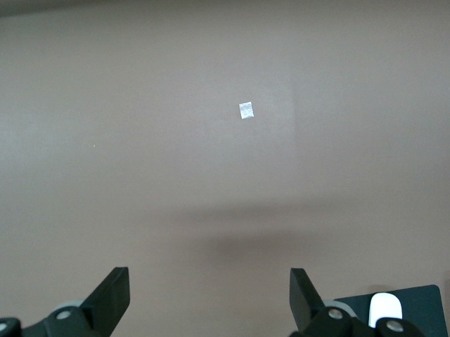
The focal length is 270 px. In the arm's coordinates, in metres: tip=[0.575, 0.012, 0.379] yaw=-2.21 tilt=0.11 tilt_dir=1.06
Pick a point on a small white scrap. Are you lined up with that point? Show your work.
Small white scrap: at (246, 108)
Spot straight below the gripper: (242, 182)
Gap right in the image ≈ 0.008 m
Gap up in the image ≈ 0.147 m
Image right, in the arm's axes = (cos(yaw), sin(yaw)) = (cos(-2.21), sin(-2.21)) = (-0.597, -0.803)
Image up, in the arm's axes = (-sin(yaw), cos(yaw)) = (0.803, -0.597)
Move = gap right × image right + gap up × image up = 0.008 × (-0.597, -0.803) + 0.147 × (0.803, -0.597) = (0.113, -0.094) m
Goal = tip + move = (0.575, 0.012) + (0.113, -0.094) = (0.688, -0.082) m
Length of the move = √(0.113² + (-0.094)²) = 0.147 m
Lined up (within 0.02 m)? 0.147 ≥ 0.02, so no
